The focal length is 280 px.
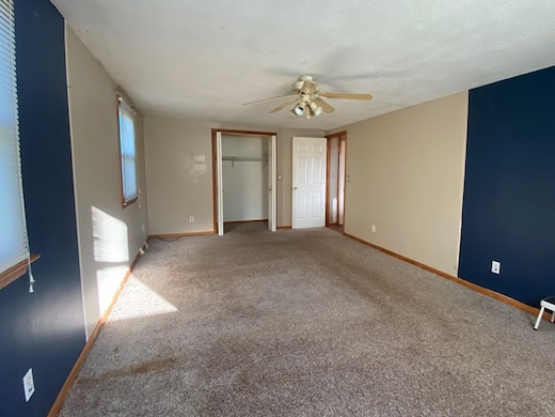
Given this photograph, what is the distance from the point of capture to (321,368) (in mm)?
1875

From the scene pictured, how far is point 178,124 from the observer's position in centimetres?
528

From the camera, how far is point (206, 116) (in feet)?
15.9

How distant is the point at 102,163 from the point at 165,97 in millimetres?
1506

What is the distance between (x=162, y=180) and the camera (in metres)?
5.37

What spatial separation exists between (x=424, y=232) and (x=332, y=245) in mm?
1590

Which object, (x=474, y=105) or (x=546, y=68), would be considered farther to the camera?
(x=474, y=105)

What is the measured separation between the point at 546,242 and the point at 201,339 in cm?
311

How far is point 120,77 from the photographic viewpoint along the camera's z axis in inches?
115

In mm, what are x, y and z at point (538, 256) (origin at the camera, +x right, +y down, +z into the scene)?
(2434, 441, 2434)

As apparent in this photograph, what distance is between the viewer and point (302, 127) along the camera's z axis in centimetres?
578

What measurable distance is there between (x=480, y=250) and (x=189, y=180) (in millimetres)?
4801

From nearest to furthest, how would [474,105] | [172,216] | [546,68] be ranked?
[546,68] → [474,105] → [172,216]

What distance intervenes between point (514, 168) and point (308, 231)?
379 centimetres

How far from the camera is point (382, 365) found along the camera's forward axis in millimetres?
1876

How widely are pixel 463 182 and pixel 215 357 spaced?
10.2 ft

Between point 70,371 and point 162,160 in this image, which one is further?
point 162,160

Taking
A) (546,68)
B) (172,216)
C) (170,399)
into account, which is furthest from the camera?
(172,216)

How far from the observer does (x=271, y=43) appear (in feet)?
6.50

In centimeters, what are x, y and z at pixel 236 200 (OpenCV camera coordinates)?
(-93, -20, 664)

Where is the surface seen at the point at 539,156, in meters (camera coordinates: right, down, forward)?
(2.41, -0.48, 2.37)

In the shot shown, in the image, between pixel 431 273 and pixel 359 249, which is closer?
pixel 431 273

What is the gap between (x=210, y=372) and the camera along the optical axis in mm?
1879
